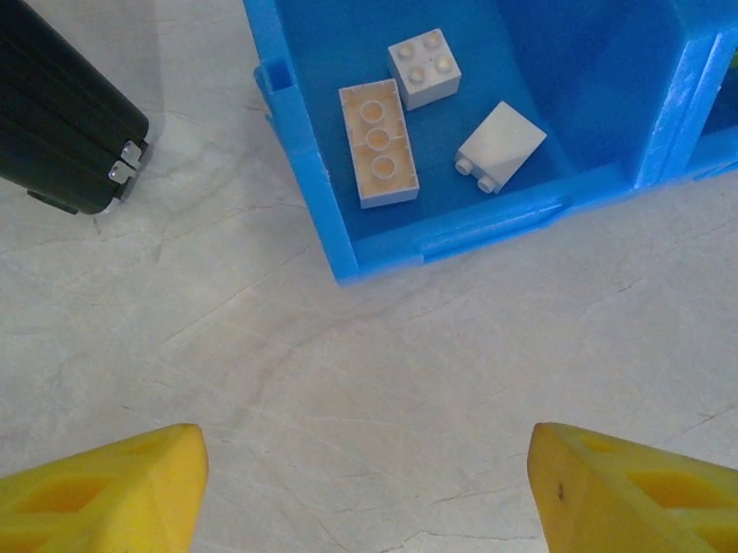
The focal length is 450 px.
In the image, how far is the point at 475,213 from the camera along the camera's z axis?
0.205m

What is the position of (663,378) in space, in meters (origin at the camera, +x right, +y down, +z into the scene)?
(0.164, 0.055, 0.244)

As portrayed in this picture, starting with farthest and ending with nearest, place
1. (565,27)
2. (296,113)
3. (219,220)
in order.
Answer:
(219,220) → (565,27) → (296,113)

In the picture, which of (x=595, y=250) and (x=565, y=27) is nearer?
(x=565, y=27)

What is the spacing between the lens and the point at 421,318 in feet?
0.831

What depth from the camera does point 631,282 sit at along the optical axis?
0.252 metres

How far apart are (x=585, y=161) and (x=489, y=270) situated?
7.4cm

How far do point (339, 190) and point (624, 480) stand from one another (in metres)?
0.215

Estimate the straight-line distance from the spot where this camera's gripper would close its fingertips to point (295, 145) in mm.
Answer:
101

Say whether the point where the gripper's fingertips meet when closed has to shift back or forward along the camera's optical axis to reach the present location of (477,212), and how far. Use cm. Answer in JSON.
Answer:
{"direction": "forward", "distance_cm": 11.2}

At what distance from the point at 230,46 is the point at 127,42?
0.067m

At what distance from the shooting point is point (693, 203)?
257 millimetres

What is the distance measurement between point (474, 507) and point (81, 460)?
0.216 m

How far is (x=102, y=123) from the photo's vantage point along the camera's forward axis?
21.6 centimetres

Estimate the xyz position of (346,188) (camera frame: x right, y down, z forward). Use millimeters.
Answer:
(-9, -51, 258)

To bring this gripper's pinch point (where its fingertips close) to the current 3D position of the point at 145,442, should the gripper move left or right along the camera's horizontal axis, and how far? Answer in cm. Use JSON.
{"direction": "left", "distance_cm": 4.0}

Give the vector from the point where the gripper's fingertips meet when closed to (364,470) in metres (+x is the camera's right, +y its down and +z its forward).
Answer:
(0.001, 0.069, 0.150)

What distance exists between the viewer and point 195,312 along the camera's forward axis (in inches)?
10.17

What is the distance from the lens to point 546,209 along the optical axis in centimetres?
20.5

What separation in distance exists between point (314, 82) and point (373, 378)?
0.179 meters

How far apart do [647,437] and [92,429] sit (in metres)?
0.304

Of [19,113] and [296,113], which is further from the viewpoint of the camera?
[19,113]

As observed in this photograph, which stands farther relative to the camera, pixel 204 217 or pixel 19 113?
pixel 204 217

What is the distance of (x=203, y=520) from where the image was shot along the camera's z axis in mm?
242

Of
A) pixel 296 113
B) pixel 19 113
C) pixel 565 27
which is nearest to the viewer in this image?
pixel 296 113

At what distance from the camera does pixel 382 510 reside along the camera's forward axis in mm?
239

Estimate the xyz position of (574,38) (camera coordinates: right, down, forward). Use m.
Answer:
(0.099, -0.112, 0.210)
